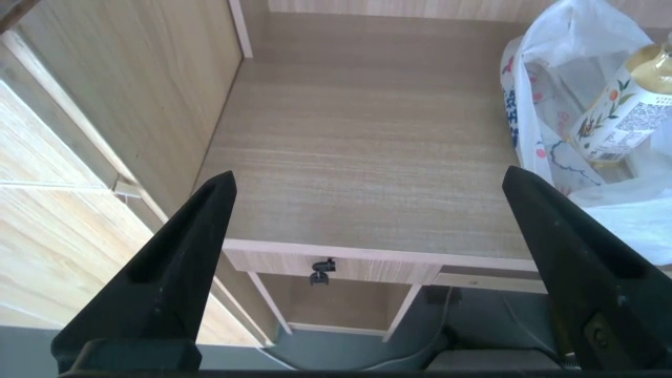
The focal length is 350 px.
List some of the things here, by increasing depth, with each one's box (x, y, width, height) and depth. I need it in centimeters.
white floral can: [570, 65, 102, 98], 36.3 cm
small black clamp: [309, 258, 27, 28], 41.2 cm
white plastic bag: [501, 0, 171, 266], 51.3 cm

